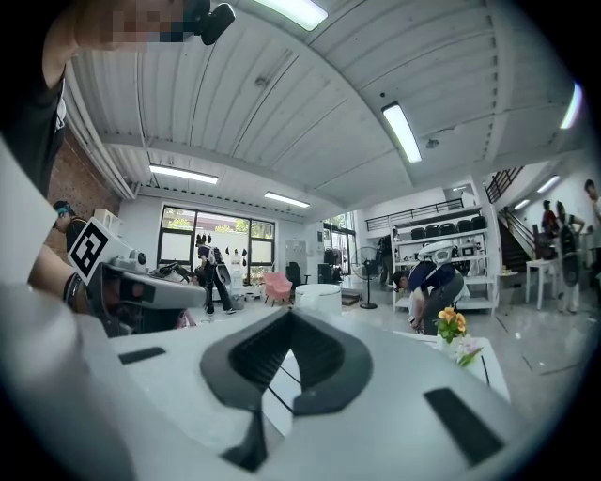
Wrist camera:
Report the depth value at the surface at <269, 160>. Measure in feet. That's 7.4 ft.
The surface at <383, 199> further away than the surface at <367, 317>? Yes.
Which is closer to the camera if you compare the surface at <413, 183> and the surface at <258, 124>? Pretty sure it's the surface at <258, 124>.
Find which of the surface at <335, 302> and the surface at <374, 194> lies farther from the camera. The surface at <374, 194> is more distant.
